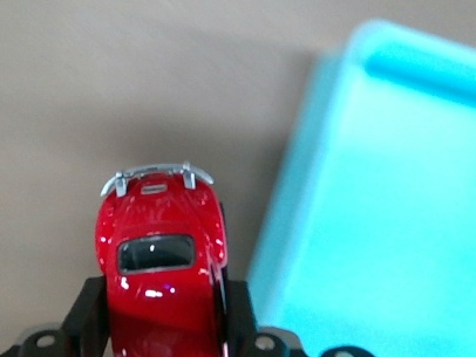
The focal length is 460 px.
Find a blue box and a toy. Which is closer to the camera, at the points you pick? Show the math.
Blue box: at (414, 245), depth ≈ 35.3 cm
Toy: at (162, 254), depth ≈ 14.3 cm
Depths: 14.3 < 35.3
Closer: toy
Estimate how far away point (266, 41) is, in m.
0.327
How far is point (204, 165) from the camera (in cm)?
34.0
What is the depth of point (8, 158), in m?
0.336
